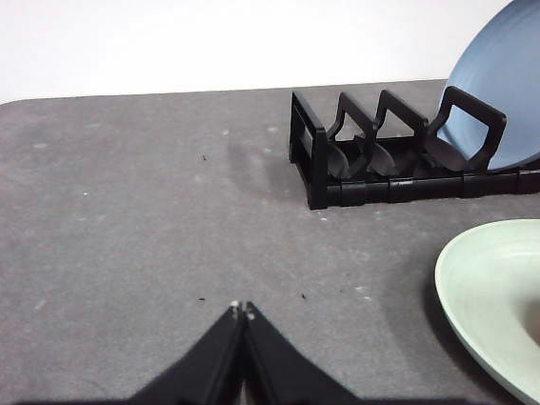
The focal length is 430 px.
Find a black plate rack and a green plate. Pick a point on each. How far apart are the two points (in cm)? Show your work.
Black plate rack: pixel (367, 169), depth ~ 44.5 cm
Green plate: pixel (488, 267), depth ~ 31.9 cm
Difference across the image ~ 10.4 cm
Depth difference = 44.5 - 31.9 = 12.6 cm
Straight-line distance = sqrt(difference across the image**2 + depth difference**2) = sqrt(10.4**2 + 12.6**2) = 16.3 cm
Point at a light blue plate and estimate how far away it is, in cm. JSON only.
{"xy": [496, 69], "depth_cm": 46.1}
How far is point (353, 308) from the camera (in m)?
0.298
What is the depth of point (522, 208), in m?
0.400
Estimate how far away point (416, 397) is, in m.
0.239
